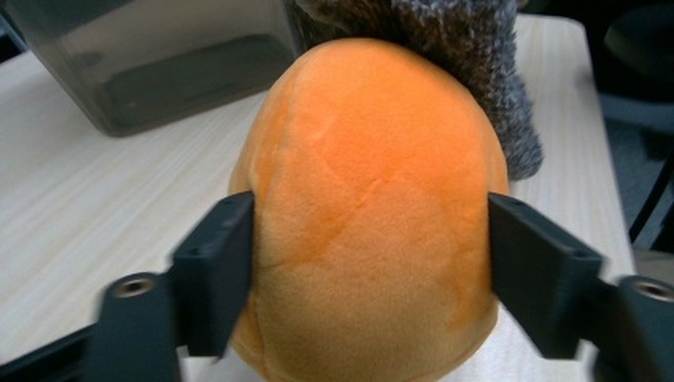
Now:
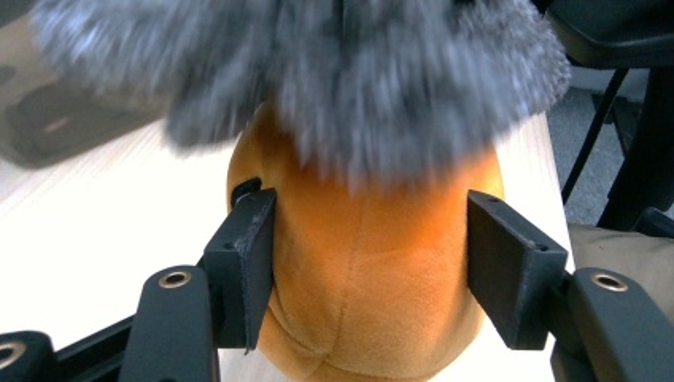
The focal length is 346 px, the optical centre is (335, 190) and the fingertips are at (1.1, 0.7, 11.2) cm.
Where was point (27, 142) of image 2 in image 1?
[108, 116]
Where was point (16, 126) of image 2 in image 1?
[100, 103]
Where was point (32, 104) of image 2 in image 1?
[119, 84]
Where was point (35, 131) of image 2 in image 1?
[122, 105]
